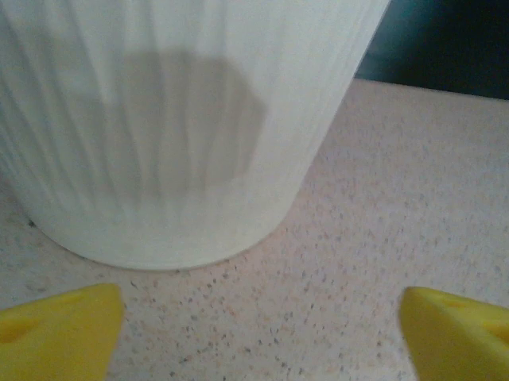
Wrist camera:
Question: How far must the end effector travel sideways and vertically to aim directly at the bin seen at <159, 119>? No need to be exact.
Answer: Left by 4 cm, then up by 4 cm.

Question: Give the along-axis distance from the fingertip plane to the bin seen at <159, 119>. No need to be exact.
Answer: 4 cm.

